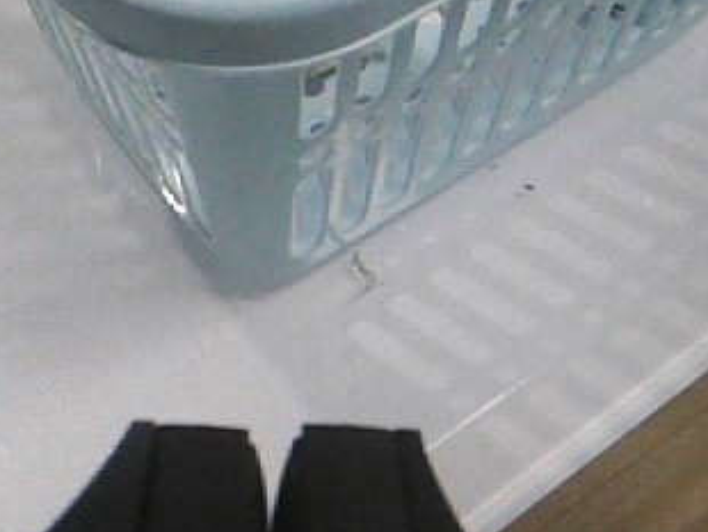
**Question:** How far does the camera sit from point [702, 350]? I need it in centimeters.
**Answer:** Close to 40.9 centimetres.

**Question:** i need the depth for point [355, 334]
I need it in centimeters.
**Answer:** I'd say 40.8 centimetres.

**Question:** What's the depth to point [142, 384]? I need it in centimeters.
**Answer:** The depth is 39.6 centimetres.

**Question:** From this vantage point, how far off is point [213, 341]? I need it in centimeters.
**Answer:** The depth is 40.5 centimetres.

**Question:** Point [469, 334] — depth? I need it in centimeters.
**Answer:** Point [469, 334] sits about 41.0 centimetres away.

**Question:** Let me know the depth of point [668, 234]. I need it in centimeters.
**Answer:** I'd say 43.3 centimetres.

**Question:** distance camera point [37, 231]
I need it in centimeters.
**Answer:** Roughly 42.8 centimetres.

